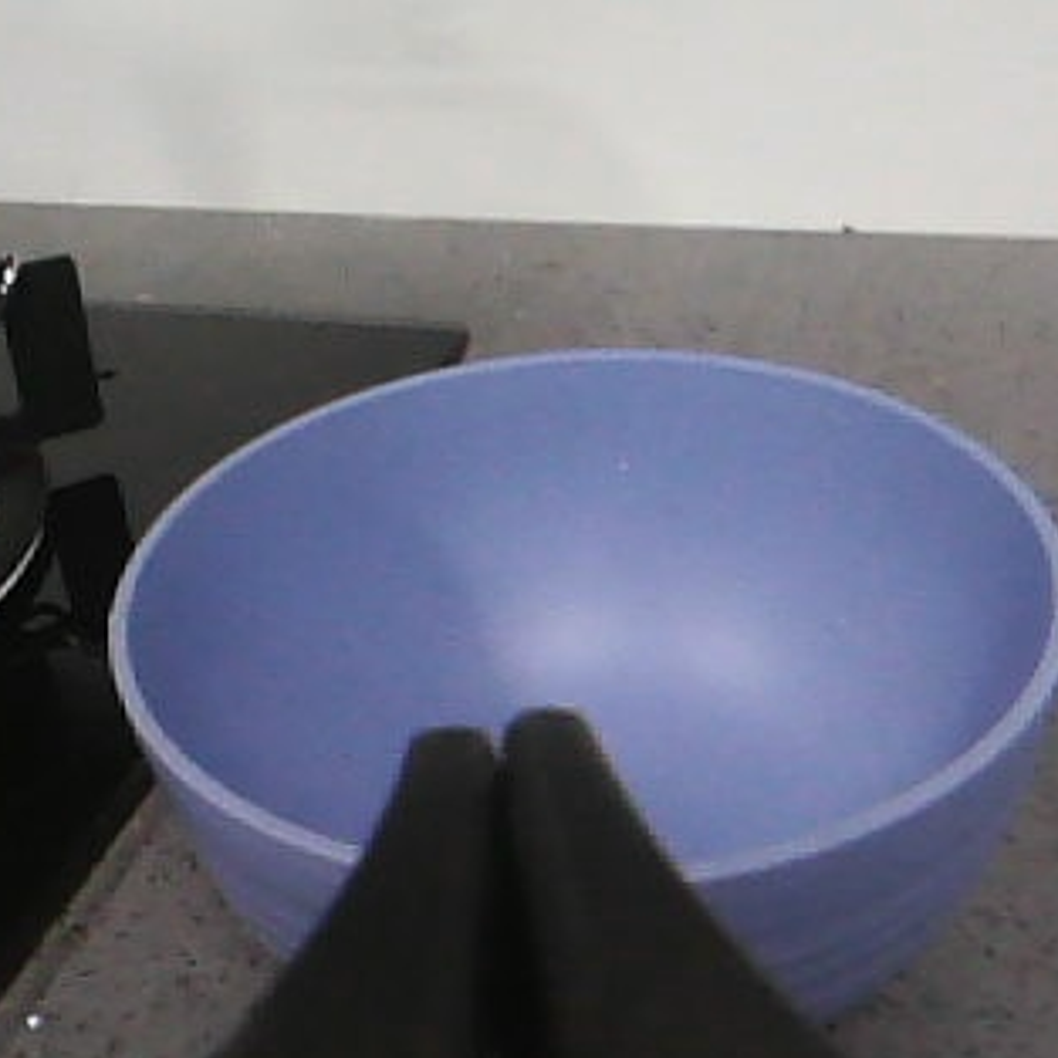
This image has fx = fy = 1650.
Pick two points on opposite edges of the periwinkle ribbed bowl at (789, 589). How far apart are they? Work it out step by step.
Real size ≈ 13.7 cm
Opposite edges: (116, 603), (1041, 720)
Size in pixels = √((1041 - 116)² + (720 - 603)²) = 932 px
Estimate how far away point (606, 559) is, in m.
0.335
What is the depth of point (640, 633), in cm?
33.3
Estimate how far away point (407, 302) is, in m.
0.537
